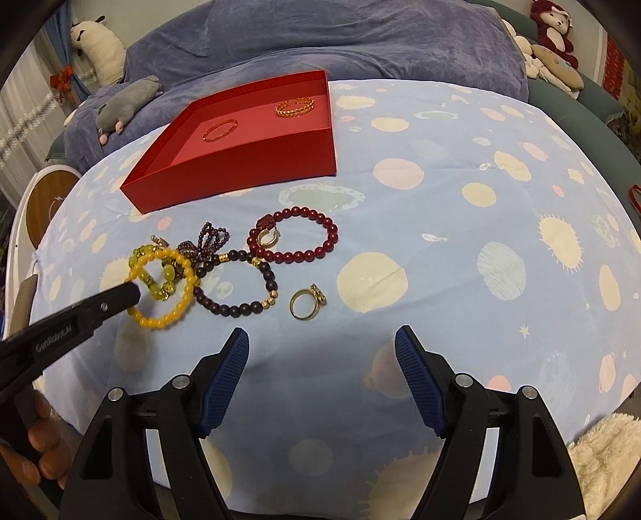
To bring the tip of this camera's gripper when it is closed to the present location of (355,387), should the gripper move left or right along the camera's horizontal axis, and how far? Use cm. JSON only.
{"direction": "right", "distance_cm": 1.8}

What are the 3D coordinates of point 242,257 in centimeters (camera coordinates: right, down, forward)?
(-6.0, -0.9, 18.2)

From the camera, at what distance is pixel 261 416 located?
12.5 centimetres

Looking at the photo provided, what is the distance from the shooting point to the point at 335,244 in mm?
180

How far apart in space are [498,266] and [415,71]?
871 millimetres

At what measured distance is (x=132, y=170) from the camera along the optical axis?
0.718 ft

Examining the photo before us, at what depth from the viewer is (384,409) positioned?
11.9cm

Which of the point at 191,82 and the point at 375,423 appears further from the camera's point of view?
the point at 191,82

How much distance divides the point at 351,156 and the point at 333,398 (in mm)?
217

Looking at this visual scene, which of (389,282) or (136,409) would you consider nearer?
(136,409)

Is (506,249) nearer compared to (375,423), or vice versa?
(375,423)

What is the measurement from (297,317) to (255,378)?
47 mm

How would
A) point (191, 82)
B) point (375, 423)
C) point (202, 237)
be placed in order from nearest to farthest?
point (375, 423), point (202, 237), point (191, 82)

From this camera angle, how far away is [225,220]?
209mm

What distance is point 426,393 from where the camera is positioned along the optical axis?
7.7 centimetres

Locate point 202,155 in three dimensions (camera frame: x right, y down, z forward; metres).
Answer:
(-0.106, -0.102, 0.187)

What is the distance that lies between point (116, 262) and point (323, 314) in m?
0.24

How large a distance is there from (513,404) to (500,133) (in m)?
0.36

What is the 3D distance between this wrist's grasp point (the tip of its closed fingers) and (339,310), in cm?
2.8

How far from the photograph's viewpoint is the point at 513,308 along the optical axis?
13.3cm

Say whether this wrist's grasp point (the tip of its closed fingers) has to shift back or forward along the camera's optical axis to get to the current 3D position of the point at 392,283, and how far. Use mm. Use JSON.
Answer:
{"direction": "forward", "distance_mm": 28}

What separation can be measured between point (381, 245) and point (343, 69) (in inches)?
32.66

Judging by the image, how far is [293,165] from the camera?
0.21 meters

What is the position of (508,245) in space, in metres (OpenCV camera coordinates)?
(0.150, -0.020, 0.157)

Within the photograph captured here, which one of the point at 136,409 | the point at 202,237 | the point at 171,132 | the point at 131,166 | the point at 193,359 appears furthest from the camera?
the point at 131,166

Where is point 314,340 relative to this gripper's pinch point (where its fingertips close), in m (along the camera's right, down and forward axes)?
(-0.005, 0.006, 0.016)

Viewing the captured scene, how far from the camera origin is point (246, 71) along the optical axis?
2.304 feet
